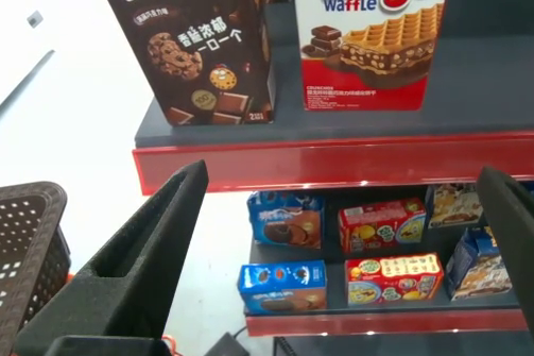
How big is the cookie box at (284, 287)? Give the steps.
Real size ≈ 12.6 cm
Edges: (239, 290), (325, 285)
Size in the image = √((325 - 239)² + (290 - 285)²) = 86 px
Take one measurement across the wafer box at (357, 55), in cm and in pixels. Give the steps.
Real size ≈ 8.9 cm
Edges: (300, 55), (433, 55)
Size in the image = 433 - 300 = 133 px
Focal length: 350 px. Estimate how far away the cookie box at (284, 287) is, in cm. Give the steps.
Distance = focal length × real size / size in the image = 350 × 12.6 / 86 = 51.3 cm
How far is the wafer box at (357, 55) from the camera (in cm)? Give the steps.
Distance = focal length × real size / size in the image = 350 × 8.9 / 133 = 23.4 cm
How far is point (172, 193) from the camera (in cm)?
10.6
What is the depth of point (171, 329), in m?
0.99
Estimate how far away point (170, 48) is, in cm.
21.6
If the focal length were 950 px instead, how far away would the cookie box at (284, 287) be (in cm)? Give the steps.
Distance = focal length × real size / size in the image = 950 × 12.6 / 86 = 139.2 cm
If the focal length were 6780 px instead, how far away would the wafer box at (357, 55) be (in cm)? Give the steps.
Distance = focal length × real size / size in the image = 6780 × 8.9 / 133 = 453.7 cm
